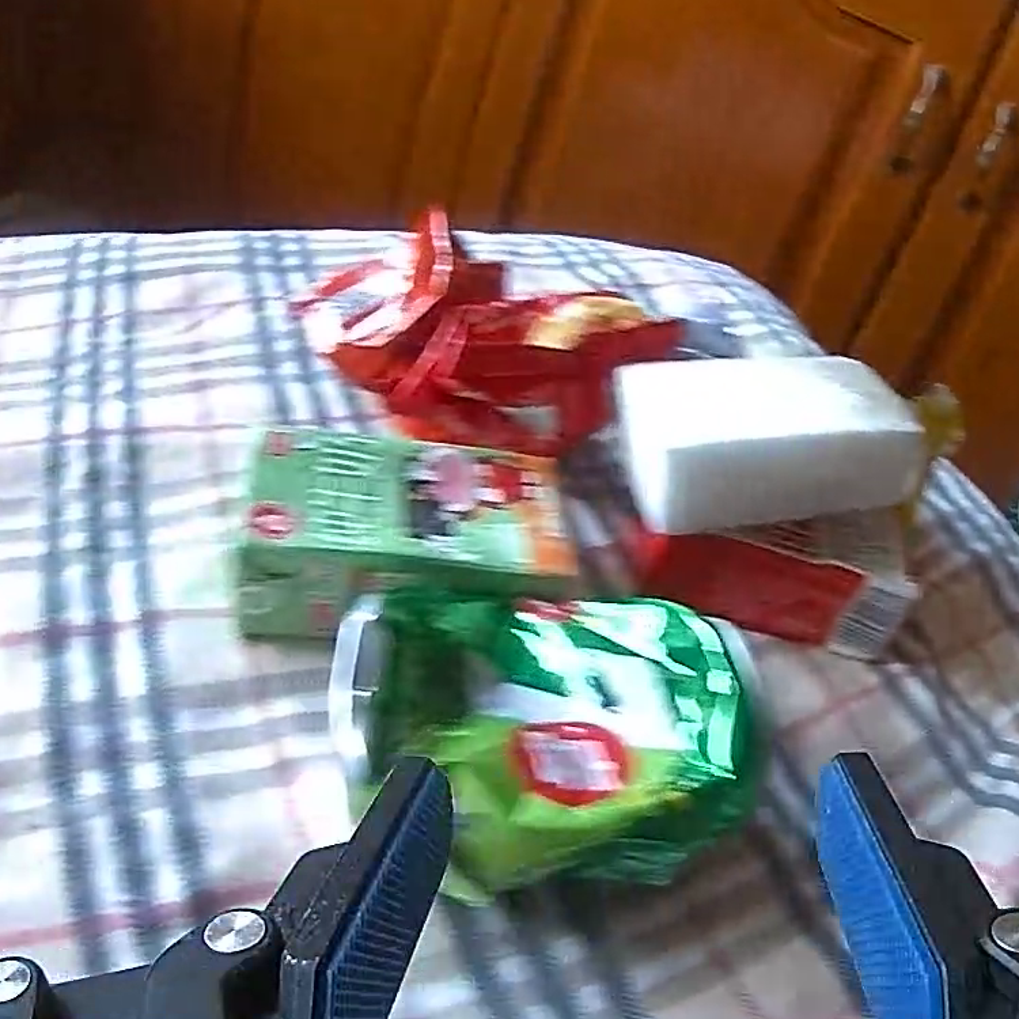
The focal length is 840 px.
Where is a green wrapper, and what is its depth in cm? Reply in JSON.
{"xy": [594, 742], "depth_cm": 16.4}
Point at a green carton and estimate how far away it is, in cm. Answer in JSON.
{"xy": [344, 515], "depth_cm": 20.0}
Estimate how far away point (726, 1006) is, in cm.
17.0
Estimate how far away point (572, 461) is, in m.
0.296
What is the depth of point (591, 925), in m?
0.177
